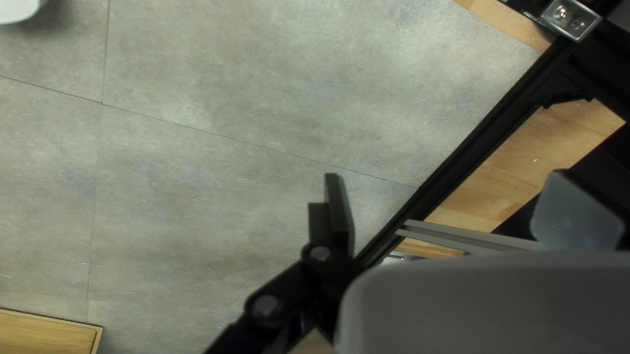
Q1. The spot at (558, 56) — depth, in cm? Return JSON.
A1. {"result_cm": 27.2}

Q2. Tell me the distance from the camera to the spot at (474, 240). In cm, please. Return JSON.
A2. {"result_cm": 30.8}

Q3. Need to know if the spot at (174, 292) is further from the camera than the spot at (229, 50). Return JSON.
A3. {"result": true}

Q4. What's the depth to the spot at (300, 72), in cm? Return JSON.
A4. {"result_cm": 26.9}

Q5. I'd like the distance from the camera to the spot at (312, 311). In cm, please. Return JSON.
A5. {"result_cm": 10.7}

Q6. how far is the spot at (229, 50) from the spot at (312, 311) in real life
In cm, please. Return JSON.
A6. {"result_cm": 20.4}

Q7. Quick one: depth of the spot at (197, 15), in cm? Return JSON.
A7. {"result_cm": 23.2}

